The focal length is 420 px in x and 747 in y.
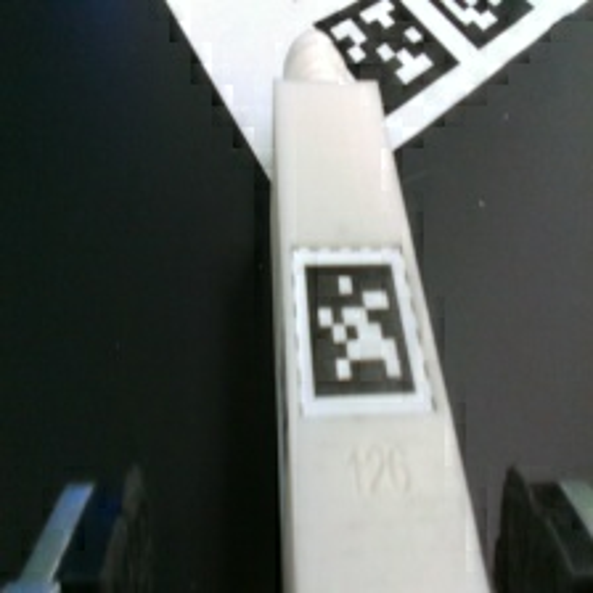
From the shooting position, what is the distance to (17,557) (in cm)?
9.1

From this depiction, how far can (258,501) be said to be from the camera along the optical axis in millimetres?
101

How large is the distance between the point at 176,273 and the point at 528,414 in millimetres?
104

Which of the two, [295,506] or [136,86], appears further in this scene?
[136,86]

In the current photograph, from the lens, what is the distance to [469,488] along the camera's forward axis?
0.107m

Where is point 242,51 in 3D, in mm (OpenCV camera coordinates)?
(-25, -58, 179)

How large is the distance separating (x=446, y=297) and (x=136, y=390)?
0.304 feet

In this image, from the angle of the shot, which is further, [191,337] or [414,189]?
[414,189]

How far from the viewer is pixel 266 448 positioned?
0.349ft

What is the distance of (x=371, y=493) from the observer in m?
0.071

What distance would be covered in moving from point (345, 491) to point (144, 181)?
0.336 feet

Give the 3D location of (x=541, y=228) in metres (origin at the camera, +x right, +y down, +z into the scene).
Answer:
(0.085, -0.013, 0.149)

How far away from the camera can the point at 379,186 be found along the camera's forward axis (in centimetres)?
10.4

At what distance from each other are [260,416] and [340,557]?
47 mm

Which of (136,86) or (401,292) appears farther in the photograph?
(136,86)

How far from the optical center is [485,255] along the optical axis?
141mm

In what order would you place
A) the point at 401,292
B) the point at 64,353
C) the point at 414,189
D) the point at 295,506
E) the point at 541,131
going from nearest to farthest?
the point at 295,506
the point at 401,292
the point at 64,353
the point at 414,189
the point at 541,131

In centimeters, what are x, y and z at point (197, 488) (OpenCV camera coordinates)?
(-2.5, 2.7, 10.1)

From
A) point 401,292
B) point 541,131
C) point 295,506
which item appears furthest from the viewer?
point 541,131

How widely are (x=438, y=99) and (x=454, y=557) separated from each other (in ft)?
0.438

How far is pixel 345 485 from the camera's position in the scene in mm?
71

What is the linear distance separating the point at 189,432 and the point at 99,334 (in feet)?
0.106

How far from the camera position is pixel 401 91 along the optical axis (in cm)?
17.6
